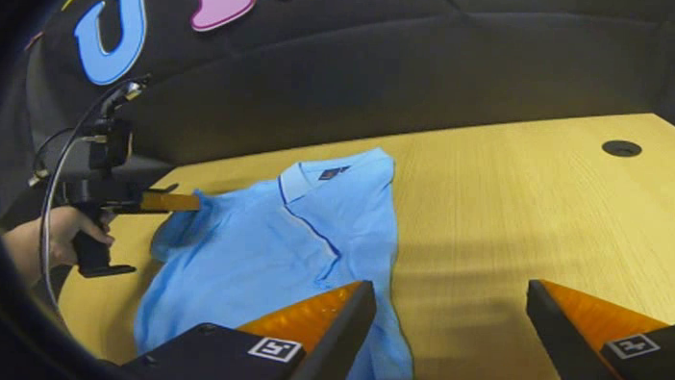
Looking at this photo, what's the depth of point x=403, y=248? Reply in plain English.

Point x=403, y=248 sits 25.7 centimeters from the camera.

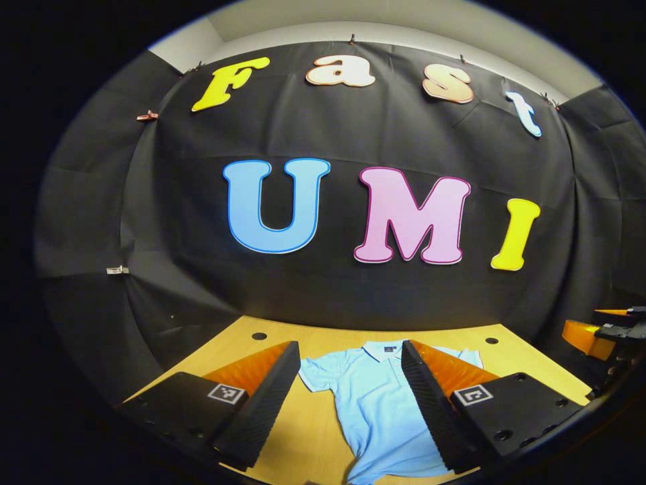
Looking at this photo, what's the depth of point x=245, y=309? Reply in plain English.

Point x=245, y=309 sits 77.1 centimeters from the camera.

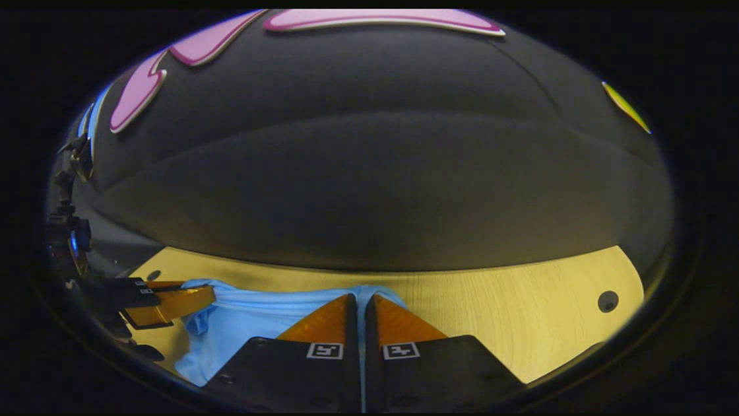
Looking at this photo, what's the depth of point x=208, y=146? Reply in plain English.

Point x=208, y=146 sits 13.4 centimeters from the camera.

